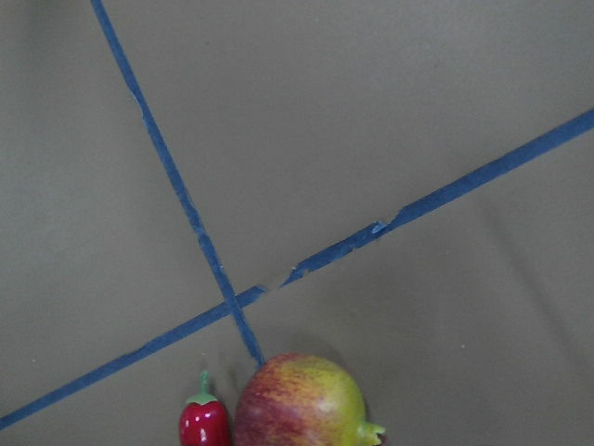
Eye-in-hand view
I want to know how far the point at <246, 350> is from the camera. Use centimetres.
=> Roughly 31.7cm
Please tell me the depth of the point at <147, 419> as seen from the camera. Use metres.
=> Roughly 0.347m
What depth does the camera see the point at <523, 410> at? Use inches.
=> Roughly 9.9in
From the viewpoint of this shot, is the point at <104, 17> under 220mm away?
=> No
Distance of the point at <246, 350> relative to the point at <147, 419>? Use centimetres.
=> Roughly 11.1cm
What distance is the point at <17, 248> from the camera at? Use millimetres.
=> Roughly 402mm
